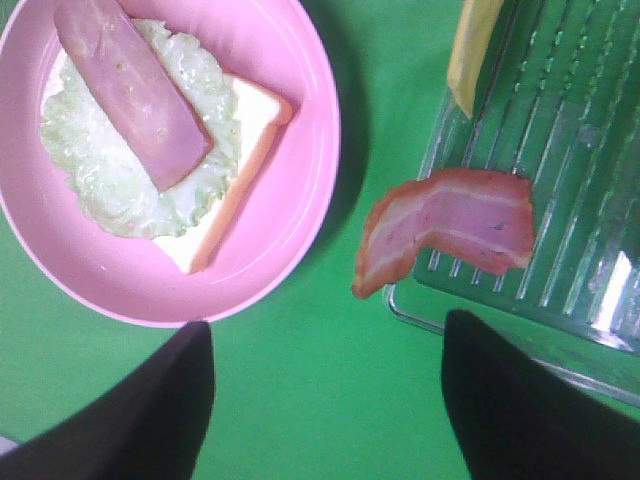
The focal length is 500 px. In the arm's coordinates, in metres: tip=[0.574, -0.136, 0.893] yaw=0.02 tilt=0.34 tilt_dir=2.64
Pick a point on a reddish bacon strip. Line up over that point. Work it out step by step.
Reddish bacon strip: pixel (463, 212)
Where the gripper would land: (363, 282)
Gap right in the image ≈ 0.032 m
Gap up in the image ≈ 0.011 m
Image right, in the arm's axes = (cos(yaw), sin(yaw)) = (cos(0.02), sin(0.02)) = (1.000, 0.020)
Image up, in the arm's axes = (-sin(yaw), cos(yaw)) = (-0.020, 1.000)
Move = gap right * image right + gap up * image up = 0.032 * (1.000, 0.020) + 0.011 * (-0.020, 1.000) = (0.032, 0.012) m
New position = tip + move = (0.574, -0.136) + (0.032, 0.012) = (0.606, -0.124) m
Distance to move = sqrt(0.032^2 + 0.012^2) = 0.034 m
Lined up to begin with (within 0.02 m)? 0.034 >= 0.02, so no
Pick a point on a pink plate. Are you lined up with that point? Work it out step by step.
Pink plate: pixel (265, 40)
Where the gripper would land: (363, 282)
Gap right in the image ≈ -0.074 m
Gap up in the image ≈ 0.096 m
Image right, in the arm's axes = (cos(yaw), sin(yaw)) = (cos(0.02), sin(0.02)) = (1.000, 0.020)
Image up, in the arm's axes = (-sin(yaw), cos(yaw)) = (-0.020, 1.000)
Move = gap right * image right + gap up * image up = -0.074 * (1.000, 0.020) + 0.096 * (-0.020, 1.000) = (-0.076, 0.095) m
New position = tip + move = (0.574, -0.136) + (-0.076, 0.095) = (0.498, -0.041) m
Distance to move = sqrt((-0.076)^2 + 0.095^2) = 0.122 m
Lined up (within 0.02 m)? 0.122 >= 0.02, so no
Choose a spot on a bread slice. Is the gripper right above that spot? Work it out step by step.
Bread slice: pixel (263, 110)
Where the gripper would land: (363, 282)
Gap right in the image ≈ -0.069 m
Gap up in the image ≈ 0.059 m
Image right, in the arm's axes = (cos(yaw), sin(yaw)) = (cos(0.02), sin(0.02)) = (1.000, 0.020)
Image up, in the arm's axes = (-sin(yaw), cos(yaw)) = (-0.020, 1.000)
Move = gap right * image right + gap up * image up = -0.069 * (1.000, 0.020) + 0.059 * (-0.020, 1.000) = (-0.070, 0.058) m
New position = tip + move = (0.574, -0.136) + (-0.070, 0.058) = (0.504, -0.078) m
Distance to move = sqrt((-0.070)^2 + 0.058^2) = 0.091 m
Lined up (within 0.02 m)? 0.091 >= 0.02, so no
